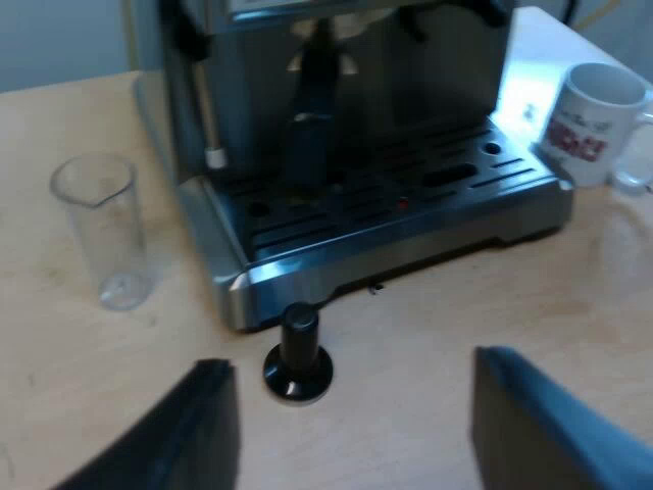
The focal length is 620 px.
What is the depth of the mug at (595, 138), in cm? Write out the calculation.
Physical size ≈ 11.7 cm
Opposite edges: (593, 186), (599, 63)
Size in pixels = √((599 − 593)² + (186 − 63)²) = 123 px
Distance from the camera = focal length × physical size ÷ size in pixels = 620 × 11.7 ÷ 123 = 59.0 cm
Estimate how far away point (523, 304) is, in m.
0.503
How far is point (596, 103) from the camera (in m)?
0.550
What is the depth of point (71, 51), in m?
1.046
